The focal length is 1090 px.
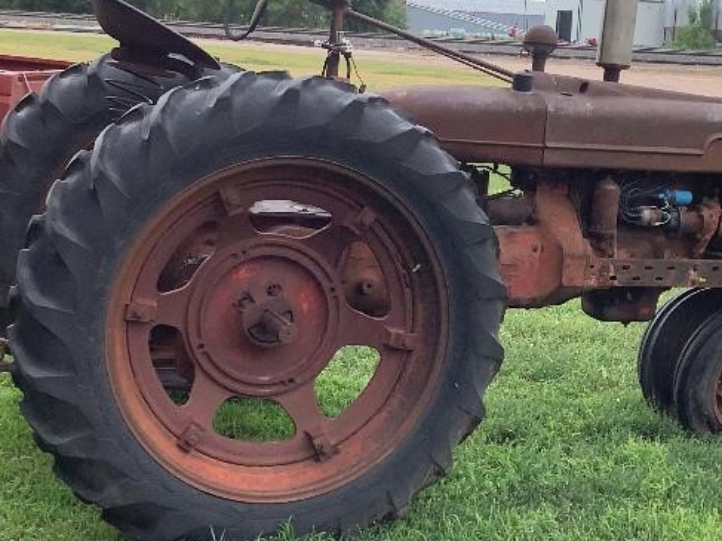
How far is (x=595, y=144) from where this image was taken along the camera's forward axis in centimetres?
401

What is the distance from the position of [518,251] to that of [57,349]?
5.89 feet

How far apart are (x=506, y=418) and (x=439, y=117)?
1312 millimetres

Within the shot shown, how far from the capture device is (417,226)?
10.7ft

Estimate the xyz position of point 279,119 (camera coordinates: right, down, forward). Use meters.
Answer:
(-0.22, -0.42, 3.09)

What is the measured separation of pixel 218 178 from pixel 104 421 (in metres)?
0.74

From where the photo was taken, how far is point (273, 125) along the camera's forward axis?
122 inches

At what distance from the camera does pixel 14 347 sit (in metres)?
2.96

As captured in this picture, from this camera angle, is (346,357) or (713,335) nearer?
(713,335)

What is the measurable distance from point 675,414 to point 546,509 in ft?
3.70

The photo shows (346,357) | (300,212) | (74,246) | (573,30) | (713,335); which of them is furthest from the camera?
(573,30)

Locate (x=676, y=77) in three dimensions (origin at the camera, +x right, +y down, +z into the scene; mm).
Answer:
(9775, -5985, 32992)

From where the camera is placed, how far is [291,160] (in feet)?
10.4

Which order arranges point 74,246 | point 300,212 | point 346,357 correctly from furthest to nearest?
point 346,357 → point 300,212 → point 74,246

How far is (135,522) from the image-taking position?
3.02 meters

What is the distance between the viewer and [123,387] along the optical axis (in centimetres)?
308

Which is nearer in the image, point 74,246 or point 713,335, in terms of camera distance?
point 74,246

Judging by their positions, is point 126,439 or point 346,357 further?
point 346,357

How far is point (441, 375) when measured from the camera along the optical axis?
3324mm

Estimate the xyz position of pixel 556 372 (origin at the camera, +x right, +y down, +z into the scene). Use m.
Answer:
(0.95, 0.50, 5.19)

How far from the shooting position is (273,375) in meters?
3.36

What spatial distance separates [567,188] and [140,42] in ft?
5.46

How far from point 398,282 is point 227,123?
750 mm
